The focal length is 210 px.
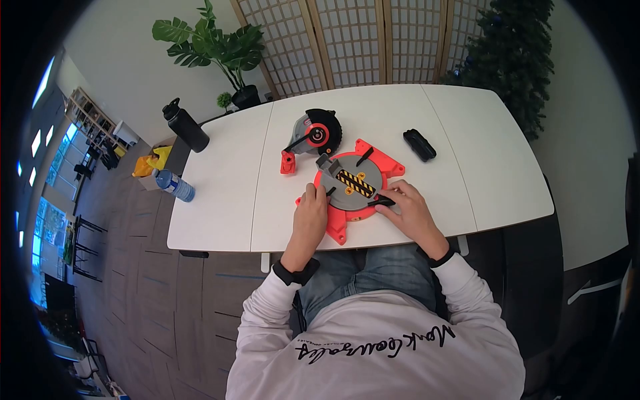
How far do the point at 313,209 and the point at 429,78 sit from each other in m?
1.528

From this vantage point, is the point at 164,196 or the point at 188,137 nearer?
the point at 188,137

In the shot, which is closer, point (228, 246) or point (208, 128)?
point (228, 246)

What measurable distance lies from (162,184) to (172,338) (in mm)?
1524

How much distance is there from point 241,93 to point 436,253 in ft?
4.521

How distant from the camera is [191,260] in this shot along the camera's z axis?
1441 millimetres

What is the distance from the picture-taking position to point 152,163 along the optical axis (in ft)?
4.525

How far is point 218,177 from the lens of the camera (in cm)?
66.2

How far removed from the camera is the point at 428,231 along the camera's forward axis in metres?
0.370

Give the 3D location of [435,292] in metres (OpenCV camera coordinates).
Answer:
(0.332, 0.277, 0.542)

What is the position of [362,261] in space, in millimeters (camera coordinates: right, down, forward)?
(114, 201, 693)

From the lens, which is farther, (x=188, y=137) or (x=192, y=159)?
(x=192, y=159)

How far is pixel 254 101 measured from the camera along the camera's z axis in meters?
1.217

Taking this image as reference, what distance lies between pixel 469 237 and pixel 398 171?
106.9 centimetres

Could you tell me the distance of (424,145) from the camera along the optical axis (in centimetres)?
53.3

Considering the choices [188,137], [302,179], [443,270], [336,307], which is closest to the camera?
[443,270]

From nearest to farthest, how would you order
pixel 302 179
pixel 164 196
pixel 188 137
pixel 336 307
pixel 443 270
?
pixel 443 270, pixel 336 307, pixel 302 179, pixel 188 137, pixel 164 196

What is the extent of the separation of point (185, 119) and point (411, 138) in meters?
0.834

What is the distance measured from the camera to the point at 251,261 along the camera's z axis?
4.473 feet

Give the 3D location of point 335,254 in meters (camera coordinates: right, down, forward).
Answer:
(0.019, 0.158, 0.629)

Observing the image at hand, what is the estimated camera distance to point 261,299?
1.268 ft

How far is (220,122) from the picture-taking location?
800 millimetres

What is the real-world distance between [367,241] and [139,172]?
93.54 inches
